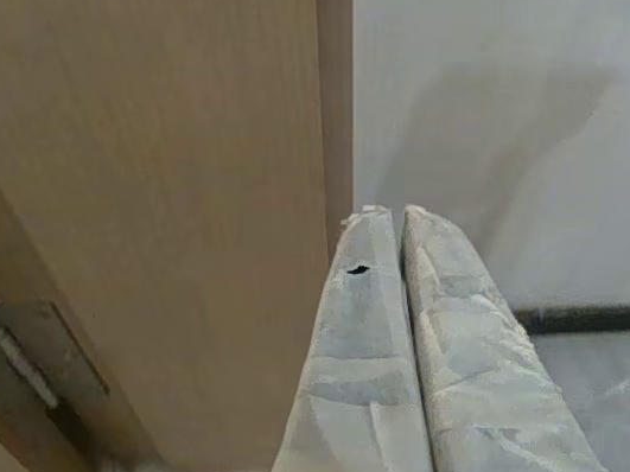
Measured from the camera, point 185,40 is 335 mm away.
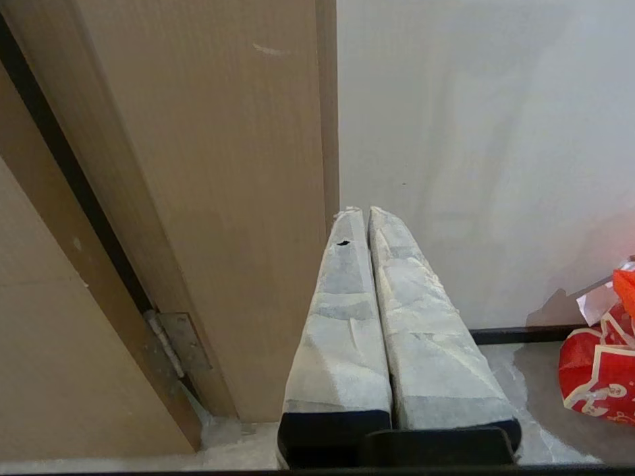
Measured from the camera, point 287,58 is 349 mm away.
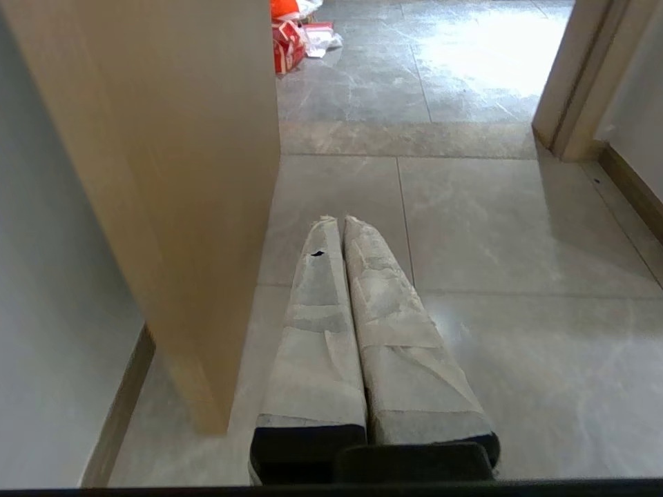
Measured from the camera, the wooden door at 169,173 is 516 mm away.
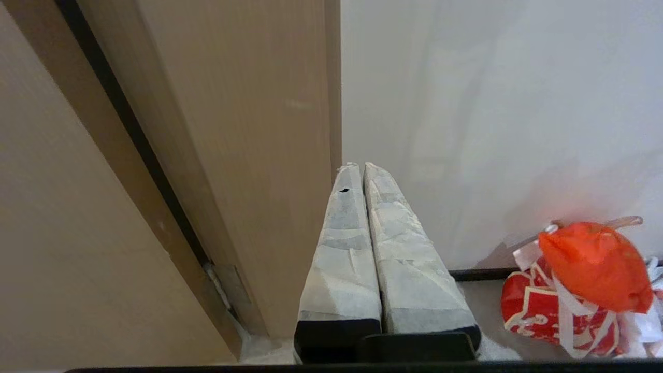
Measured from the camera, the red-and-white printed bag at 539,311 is 734 mm away.
